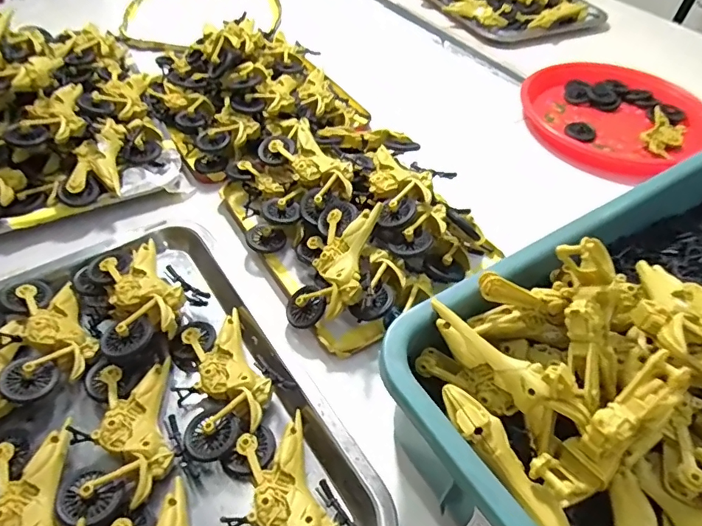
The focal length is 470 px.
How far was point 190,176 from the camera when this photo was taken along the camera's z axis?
0.528 meters

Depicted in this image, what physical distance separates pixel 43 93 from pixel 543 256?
0.520 m

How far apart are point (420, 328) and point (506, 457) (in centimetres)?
8.5

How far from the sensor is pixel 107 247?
0.433 m

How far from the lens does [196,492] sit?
1.024 ft

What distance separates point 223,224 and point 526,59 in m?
0.565

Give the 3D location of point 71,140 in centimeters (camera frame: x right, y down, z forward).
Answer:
(-28.3, -12.4, 46.8)

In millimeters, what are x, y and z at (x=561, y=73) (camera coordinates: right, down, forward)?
(306, -277, 698)

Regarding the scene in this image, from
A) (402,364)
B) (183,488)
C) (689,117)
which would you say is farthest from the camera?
(689,117)

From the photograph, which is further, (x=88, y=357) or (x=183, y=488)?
(x=88, y=357)

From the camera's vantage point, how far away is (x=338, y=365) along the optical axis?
1.274 ft

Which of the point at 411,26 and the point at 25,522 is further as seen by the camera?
the point at 411,26

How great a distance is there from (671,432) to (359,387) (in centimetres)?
20.4

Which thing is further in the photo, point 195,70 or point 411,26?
point 411,26

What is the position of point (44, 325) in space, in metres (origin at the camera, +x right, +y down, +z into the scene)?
(-0.239, 0.049, 0.359)

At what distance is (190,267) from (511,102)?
19.67 inches

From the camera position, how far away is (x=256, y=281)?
44.1 cm

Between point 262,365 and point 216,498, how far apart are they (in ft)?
0.309

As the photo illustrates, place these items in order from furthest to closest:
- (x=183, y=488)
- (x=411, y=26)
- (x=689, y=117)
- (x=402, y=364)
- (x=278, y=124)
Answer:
1. (x=411, y=26)
2. (x=689, y=117)
3. (x=278, y=124)
4. (x=183, y=488)
5. (x=402, y=364)

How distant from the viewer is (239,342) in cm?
37.4

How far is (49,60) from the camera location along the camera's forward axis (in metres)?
0.515

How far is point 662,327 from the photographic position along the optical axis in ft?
0.905

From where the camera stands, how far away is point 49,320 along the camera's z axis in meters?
0.365
